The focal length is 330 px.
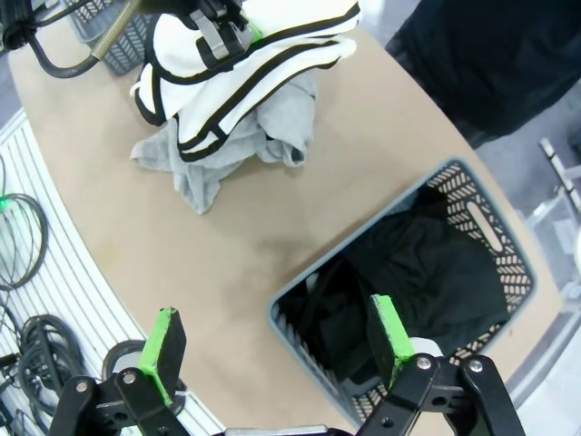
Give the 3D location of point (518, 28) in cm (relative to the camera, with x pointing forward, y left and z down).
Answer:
(35.9, -36.1, -31.2)

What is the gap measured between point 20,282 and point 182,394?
0.45 m

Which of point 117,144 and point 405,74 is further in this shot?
point 405,74

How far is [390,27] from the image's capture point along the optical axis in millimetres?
1513

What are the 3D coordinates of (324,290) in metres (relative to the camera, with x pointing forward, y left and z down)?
(0.386, -0.041, 0.076)

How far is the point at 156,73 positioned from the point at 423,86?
57.4 cm

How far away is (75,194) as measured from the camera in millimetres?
459

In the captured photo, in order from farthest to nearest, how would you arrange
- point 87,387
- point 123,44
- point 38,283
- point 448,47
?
point 38,283, point 448,47, point 123,44, point 87,387

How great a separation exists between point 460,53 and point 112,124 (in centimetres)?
62.8

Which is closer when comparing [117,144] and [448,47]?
[117,144]

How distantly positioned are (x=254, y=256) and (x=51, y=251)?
48.7 cm

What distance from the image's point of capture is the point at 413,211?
1.330ft

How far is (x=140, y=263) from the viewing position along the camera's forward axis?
0.45 meters

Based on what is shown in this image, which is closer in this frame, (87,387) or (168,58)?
(87,387)

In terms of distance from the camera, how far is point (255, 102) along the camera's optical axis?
287mm

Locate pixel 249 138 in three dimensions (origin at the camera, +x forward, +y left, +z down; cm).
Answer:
(42.2, 5.4, -11.5)

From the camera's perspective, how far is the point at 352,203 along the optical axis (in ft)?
1.57

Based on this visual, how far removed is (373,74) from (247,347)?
478 mm

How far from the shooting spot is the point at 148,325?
1.453 ft

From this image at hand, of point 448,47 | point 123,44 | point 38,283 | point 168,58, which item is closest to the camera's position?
point 168,58

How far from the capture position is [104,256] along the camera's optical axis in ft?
1.48

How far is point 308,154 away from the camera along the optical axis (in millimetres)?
482

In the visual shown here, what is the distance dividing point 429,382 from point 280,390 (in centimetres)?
41.1
